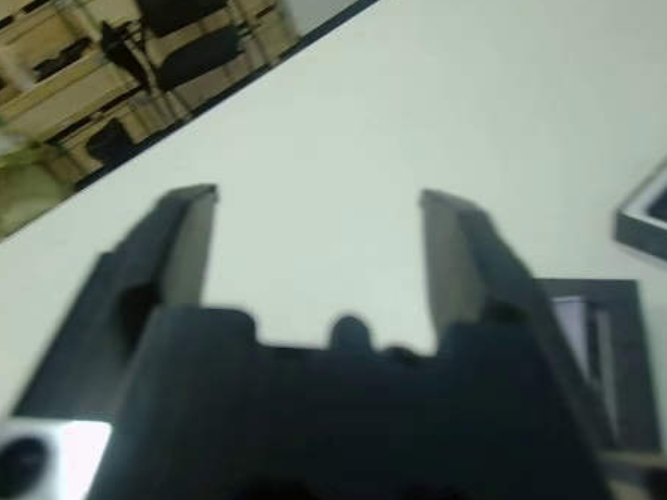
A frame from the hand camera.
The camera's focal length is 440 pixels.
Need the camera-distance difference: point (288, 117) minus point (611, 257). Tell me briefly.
Behind point (611, 257), at a greater camera distance, sits point (288, 117), by 27.9 centimetres.
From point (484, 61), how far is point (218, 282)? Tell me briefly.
The vector from point (484, 61) to point (218, 282) has a length of 34.4 centimetres.
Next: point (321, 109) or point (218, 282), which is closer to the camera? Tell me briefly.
Between point (321, 109) and point (218, 282), the one more in the foreground is point (218, 282).
